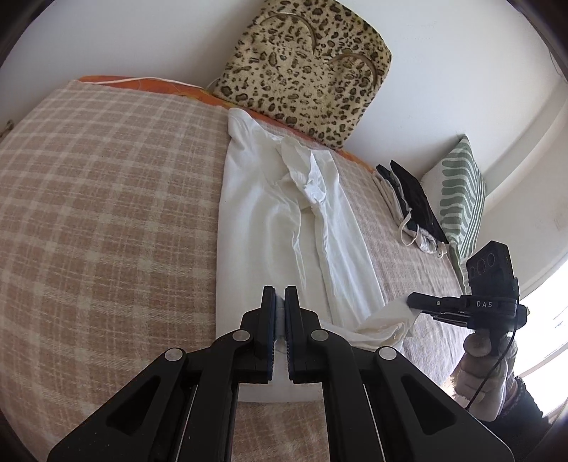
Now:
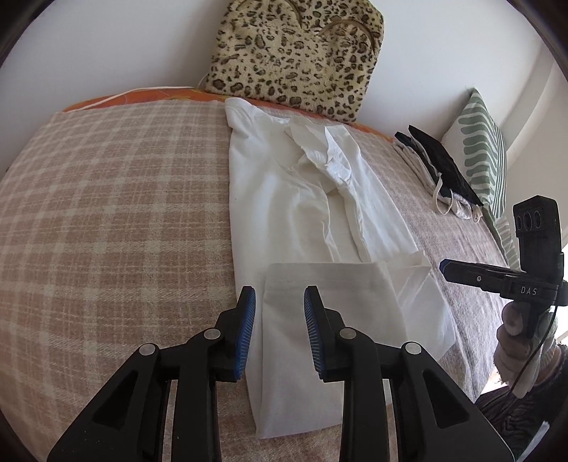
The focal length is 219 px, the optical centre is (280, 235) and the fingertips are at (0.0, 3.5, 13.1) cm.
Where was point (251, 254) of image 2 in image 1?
[232, 248]
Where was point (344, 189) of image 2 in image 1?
[316, 208]
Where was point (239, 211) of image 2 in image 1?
[226, 212]
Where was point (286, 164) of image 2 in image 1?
[272, 178]
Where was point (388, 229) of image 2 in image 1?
[349, 248]
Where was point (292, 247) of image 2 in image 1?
[266, 249]
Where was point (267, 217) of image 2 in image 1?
[249, 220]
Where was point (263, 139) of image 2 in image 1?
[256, 153]
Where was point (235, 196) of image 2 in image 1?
[225, 198]
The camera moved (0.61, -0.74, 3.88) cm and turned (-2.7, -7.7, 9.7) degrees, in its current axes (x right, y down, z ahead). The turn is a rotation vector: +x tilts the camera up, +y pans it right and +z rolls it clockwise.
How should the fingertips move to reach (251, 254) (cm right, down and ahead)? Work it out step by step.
In image 1: (232, 248)
Lens distortion: small
With the camera's turn undone = (232, 248) rotated by (2.7, 7.7, -9.7) degrees = (264, 243)
Disparity in x = 264 - 251 = 13 px
Pixels from centre = 264 - 280 = -16 px
Depth = (focal length * move right - pixels from centre * move ahead) / disparity = (219 * 0.61 - (-16) * 3.88) / 13 = (133.59 - (-62.08)) / 13 = 195.67 / 13 = 15.1 cm
Right of the camera = (x - centre x) * depth / focal length = (251 - 280) * 15.1 / 219 = -2.0 cm
Down from the camera = (y - centre y) * depth / focal length = (254 - 235) * 15.1 / 219 = 1.3 cm
Offset = (right, down, depth) - fingertips = (-2.0, 1.3, 15.1) - (0.0, 3.5, 13.1) = (-2.0, -2.2, 2.0) cm
Is that point where the fingertips would close? no
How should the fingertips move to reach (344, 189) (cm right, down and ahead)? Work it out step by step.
In image 1: (316, 208)
Lens distortion: small
With the camera's turn undone = (316, 208) rotated by (2.7, 7.7, -9.7) degrees = (341, 188)
Disparity in x = 341 - 344 = -3 px, too small to triangulate
Estimated depth: about 22.2 cm
Right of the camera: about 6.8 cm
Down from the camera: about -4.9 cm
Offset = (right, down, depth) - fingertips = (6.8, -4.9, 22.2) - (0.0, 3.5, 13.1) = (6.8, -8.4, 9.1) cm
Is that point where the fingertips would close? no
